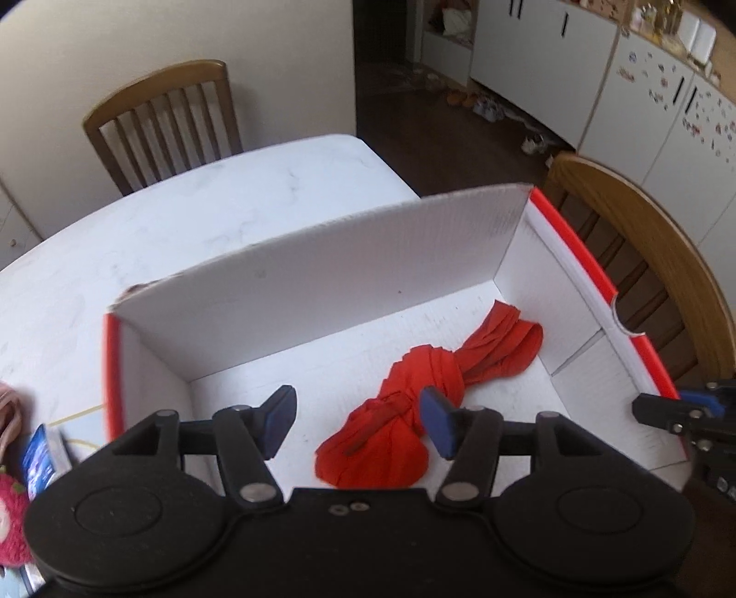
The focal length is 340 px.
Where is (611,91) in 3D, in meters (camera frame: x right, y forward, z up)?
(1.179, 1.039, 1.056)

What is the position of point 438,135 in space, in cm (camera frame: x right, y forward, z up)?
(42.9, 173.7, 101.9)

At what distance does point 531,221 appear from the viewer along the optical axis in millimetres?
221

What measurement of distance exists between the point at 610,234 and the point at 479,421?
54.2 centimetres

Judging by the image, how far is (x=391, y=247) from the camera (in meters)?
0.206

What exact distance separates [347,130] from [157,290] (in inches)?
47.42

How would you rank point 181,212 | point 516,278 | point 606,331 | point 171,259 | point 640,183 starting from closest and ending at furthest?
1. point 606,331
2. point 516,278
3. point 171,259
4. point 181,212
5. point 640,183

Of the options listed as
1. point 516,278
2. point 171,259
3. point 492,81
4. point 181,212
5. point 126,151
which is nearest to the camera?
point 516,278

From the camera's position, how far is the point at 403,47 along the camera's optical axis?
7.260 feet

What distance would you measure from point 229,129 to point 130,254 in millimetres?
727

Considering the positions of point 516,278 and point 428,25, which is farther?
point 428,25

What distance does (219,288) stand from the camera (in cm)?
17.6

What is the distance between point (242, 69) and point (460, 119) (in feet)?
5.040

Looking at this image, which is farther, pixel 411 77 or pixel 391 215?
pixel 411 77

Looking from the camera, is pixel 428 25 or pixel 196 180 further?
pixel 428 25

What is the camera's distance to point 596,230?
47.7cm

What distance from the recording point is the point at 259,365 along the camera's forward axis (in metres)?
0.232

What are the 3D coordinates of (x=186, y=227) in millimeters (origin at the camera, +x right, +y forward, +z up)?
(-179, 307, 87)

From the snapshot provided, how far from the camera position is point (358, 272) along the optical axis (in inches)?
8.34

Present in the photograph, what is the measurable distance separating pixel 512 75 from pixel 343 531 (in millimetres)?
2301

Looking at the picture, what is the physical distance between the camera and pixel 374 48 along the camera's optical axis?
2.152 m

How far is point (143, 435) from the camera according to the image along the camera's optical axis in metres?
0.079

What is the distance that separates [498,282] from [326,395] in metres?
0.165
